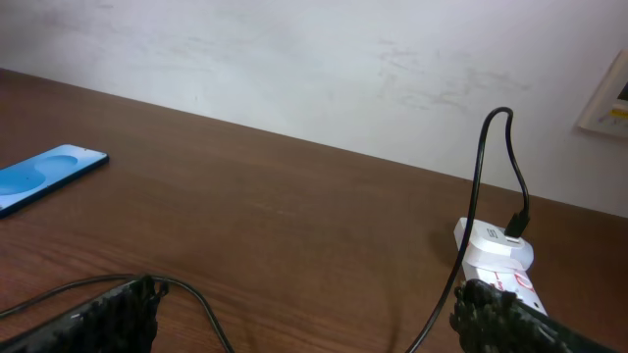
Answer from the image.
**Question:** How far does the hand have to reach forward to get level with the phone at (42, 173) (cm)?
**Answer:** 28 centimeters

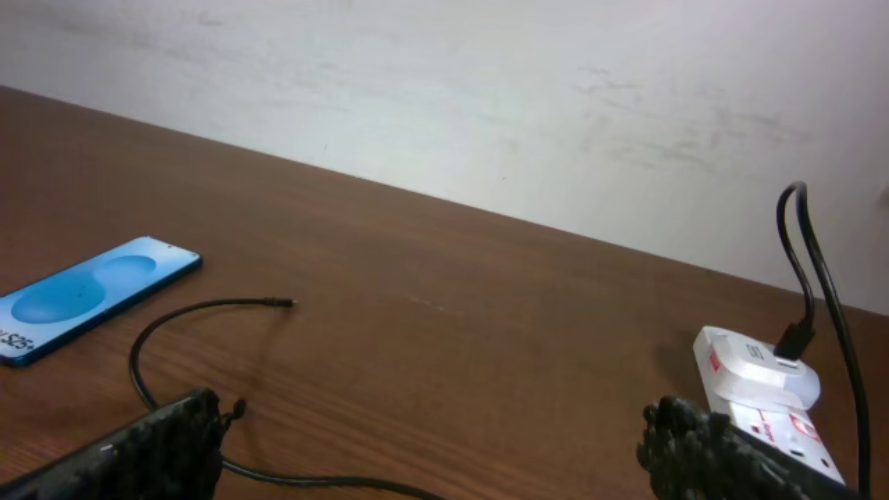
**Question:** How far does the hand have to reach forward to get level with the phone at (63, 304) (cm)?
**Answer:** 21 centimeters

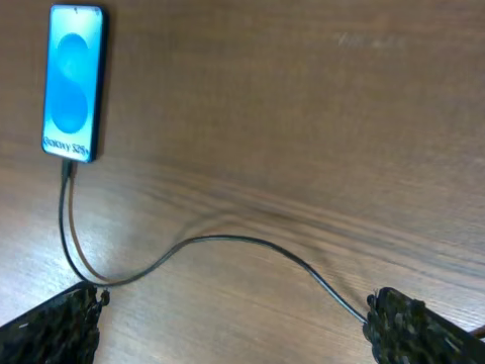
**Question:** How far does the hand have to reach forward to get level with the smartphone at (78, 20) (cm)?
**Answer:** 30 centimeters

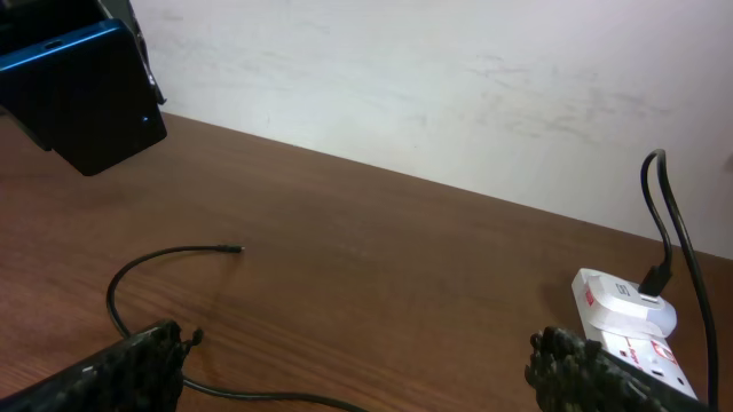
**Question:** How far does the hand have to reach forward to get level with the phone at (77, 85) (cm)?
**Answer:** 14 centimeters

